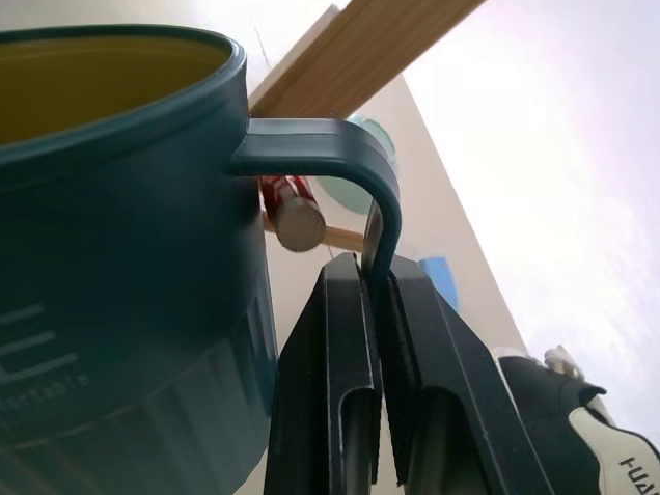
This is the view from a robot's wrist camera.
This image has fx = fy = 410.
In this image, the depth of the spot at x=627, y=276 is roughly 568 millimeters.
In this image, the depth of the spot at x=203, y=403 is roughly 87 millimeters.
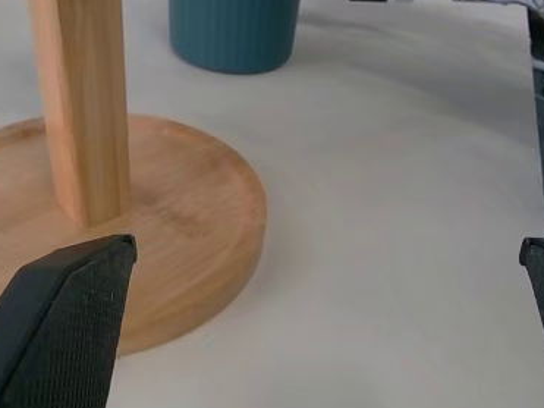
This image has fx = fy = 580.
In this image, the depth of the spot at x=87, y=292 is roughly 82 millimeters.
In this image, the depth of the spot at x=207, y=239 is roughly 212 millimeters.
